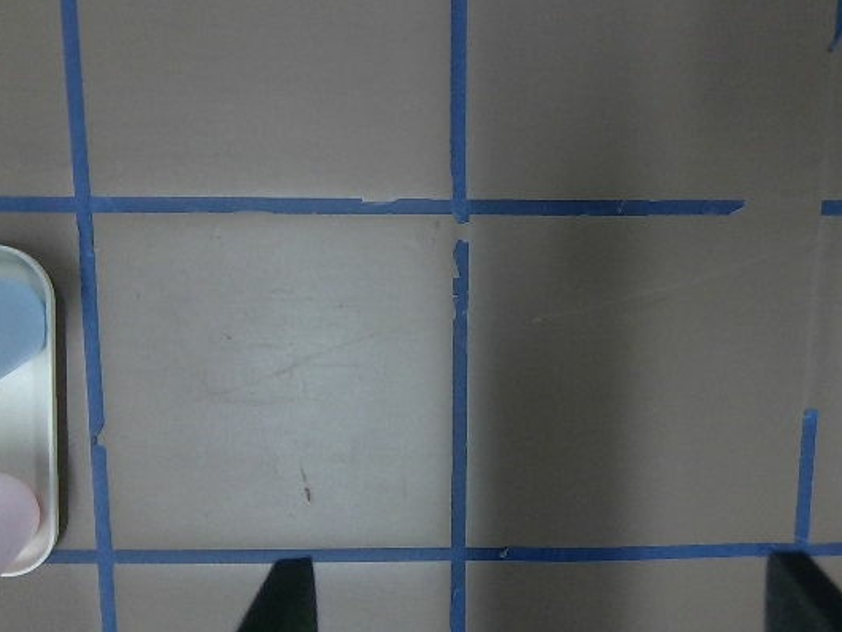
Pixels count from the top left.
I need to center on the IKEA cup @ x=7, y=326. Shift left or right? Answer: Left
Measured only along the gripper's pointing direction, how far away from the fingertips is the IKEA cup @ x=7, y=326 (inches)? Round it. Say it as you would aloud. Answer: Ten inches
